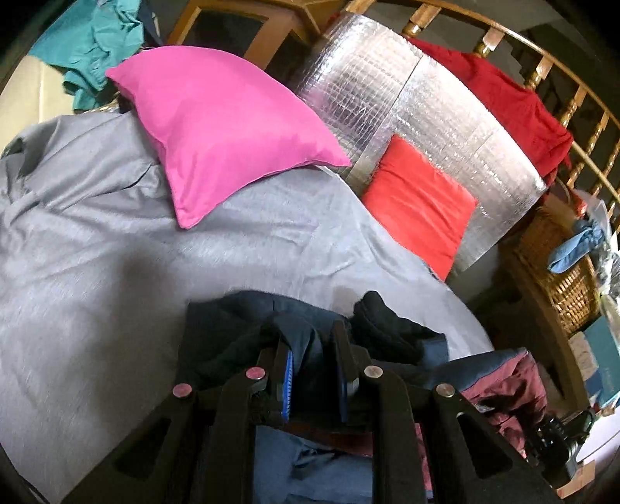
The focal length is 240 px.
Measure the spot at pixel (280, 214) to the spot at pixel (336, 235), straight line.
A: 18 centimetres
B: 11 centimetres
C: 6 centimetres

B

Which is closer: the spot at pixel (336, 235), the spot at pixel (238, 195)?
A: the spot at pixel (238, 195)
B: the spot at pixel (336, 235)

A

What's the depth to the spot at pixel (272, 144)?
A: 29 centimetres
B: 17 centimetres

A

